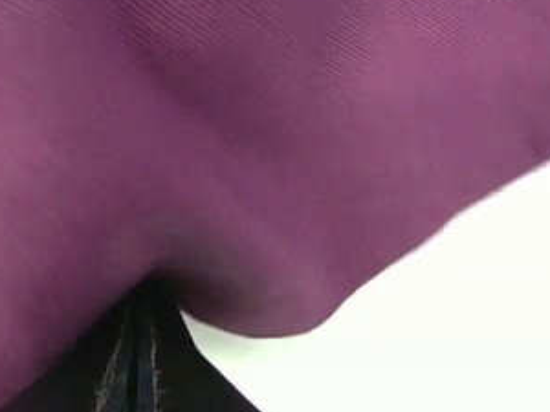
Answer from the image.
**Question:** In the actual world, the spot at 230,227 is how far from the spot at 138,50?
**Answer:** 3.4 cm

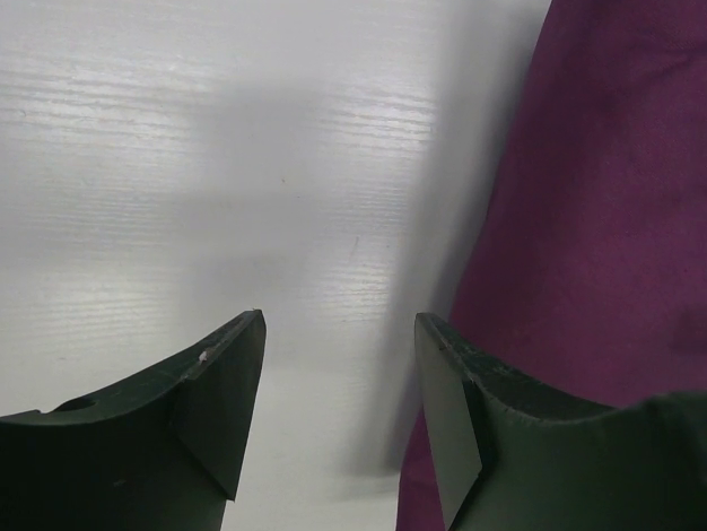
**Question:** In the actual world, the spot at 387,471 is how far from the spot at 171,110?
**Answer:** 23.1 cm

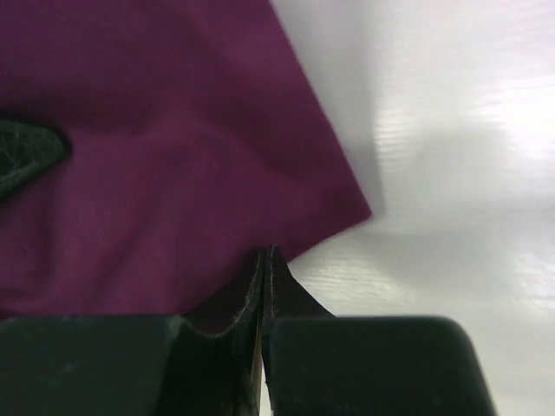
**Question:** In the actual world, the spot at 226,164 is how far from the spot at 487,249?
**Answer:** 12.2 cm

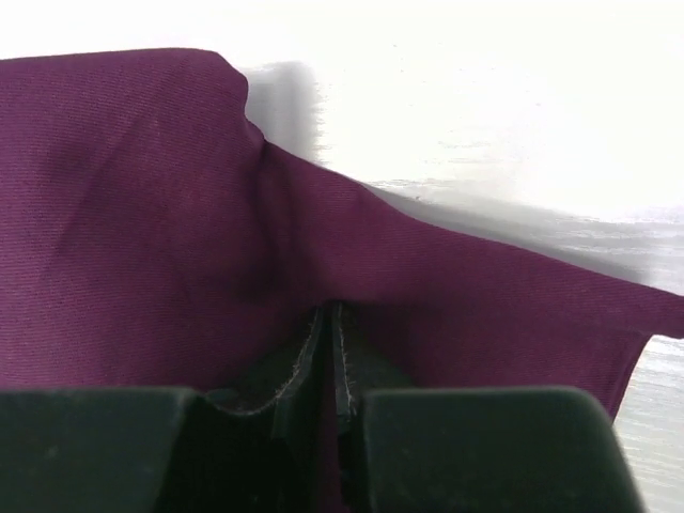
**Question:** In the actual world, the spot at 176,31 is how far from the spot at 532,261?
**Answer:** 13.7 cm

